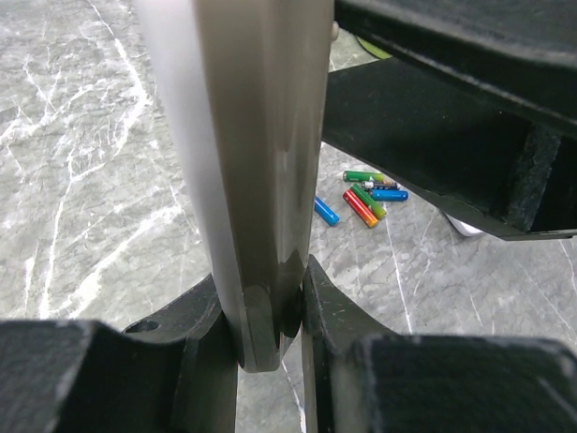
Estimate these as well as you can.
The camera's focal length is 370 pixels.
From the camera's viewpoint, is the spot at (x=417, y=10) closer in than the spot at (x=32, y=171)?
yes

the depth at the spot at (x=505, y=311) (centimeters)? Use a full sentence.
From the viewpoint of this photo, the spot at (x=505, y=311) is 35.1 cm away.

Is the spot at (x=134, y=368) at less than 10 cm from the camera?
yes

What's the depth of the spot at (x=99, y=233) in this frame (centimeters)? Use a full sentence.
Measured from the camera, the spot at (x=99, y=233) is 28.4 cm away.

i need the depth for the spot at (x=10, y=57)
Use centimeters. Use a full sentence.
The distance between the lens and the spot at (x=10, y=57) is 34.9 cm.

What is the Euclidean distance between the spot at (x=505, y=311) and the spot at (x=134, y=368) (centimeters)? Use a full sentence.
The estimated distance from the spot at (x=134, y=368) to the spot at (x=505, y=311) is 38.9 cm.

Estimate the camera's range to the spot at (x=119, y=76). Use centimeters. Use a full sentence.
The distance between the lens and the spot at (x=119, y=76) is 37.3 cm.

